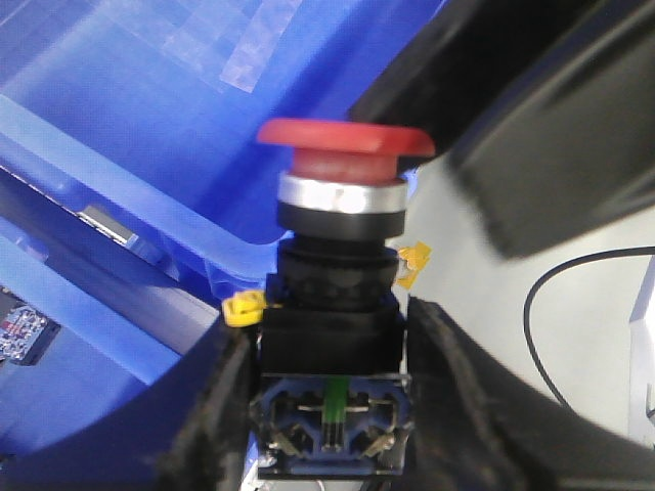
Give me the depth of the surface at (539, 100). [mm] around 74mm
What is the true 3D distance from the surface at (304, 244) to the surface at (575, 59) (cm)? around 6.5cm
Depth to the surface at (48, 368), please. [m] around 0.335m
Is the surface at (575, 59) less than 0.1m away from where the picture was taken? yes
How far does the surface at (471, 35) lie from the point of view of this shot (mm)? around 125mm
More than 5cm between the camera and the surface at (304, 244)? yes
